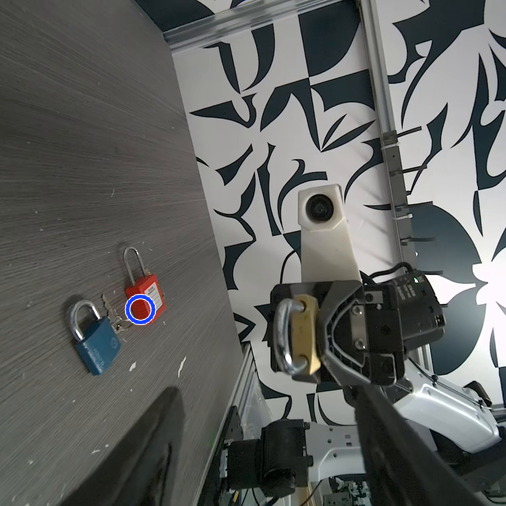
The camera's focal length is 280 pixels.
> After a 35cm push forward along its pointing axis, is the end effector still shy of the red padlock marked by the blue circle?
no
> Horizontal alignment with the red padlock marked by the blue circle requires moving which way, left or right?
left
